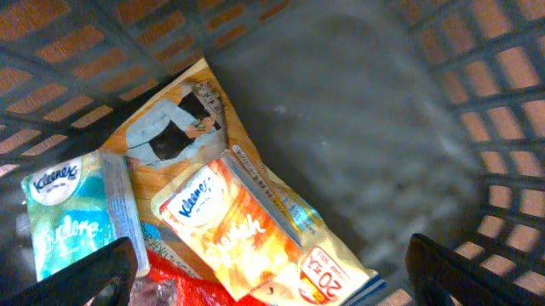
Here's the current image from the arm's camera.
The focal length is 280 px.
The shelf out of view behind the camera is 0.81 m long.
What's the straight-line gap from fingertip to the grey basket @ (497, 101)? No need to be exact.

191 millimeters

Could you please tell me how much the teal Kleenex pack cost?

I'm sorry, but the photo doesn't show what the pack cost.

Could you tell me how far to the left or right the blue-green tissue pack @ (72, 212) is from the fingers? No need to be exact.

Left by 106 millimeters

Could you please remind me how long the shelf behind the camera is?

It is 0.81 m long.

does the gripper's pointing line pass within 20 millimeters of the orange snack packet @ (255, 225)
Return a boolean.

False

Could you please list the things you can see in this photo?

I can see a dark basket with holes in its sides, Kleenex packs, other colourful packaging, and dark gripper tips at the lower edges.

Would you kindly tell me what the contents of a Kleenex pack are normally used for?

They are tissues, normally used for wiping the nose, face or hands.

